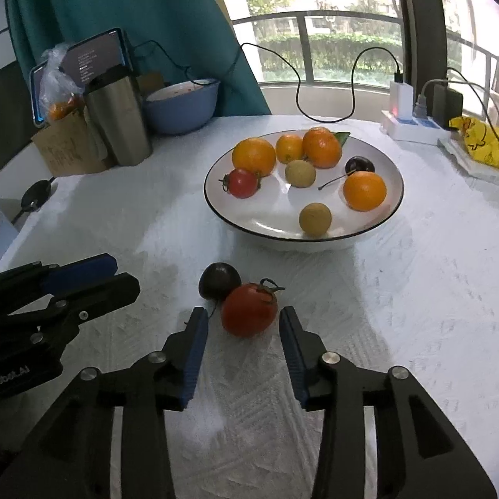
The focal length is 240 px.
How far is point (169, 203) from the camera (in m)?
0.25
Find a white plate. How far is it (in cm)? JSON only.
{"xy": [273, 206], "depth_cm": 20.3}
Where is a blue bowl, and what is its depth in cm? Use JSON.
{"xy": [180, 108], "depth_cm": 32.8}
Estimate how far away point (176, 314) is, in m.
0.16
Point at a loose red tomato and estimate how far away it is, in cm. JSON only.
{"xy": [250, 315], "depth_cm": 12.3}
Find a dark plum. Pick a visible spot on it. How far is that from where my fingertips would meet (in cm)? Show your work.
Where the fingertips would meet: pixel (245, 315), depth ≈ 12.9 cm
Dark plum: pixel (219, 280), depth ≈ 14.5 cm
Ahead = object depth − fingertip depth = 14.5 − 12.9 = 1.6 cm
Right of the fingertips ≈ -1.6 cm
Down from the fingertips ≈ -1.8 cm
Distance = √(ahead² + right² + down²) = √(1.6² + (-1.6)² + (-1.8)²) = 2.9 cm
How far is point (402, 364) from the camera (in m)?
0.10
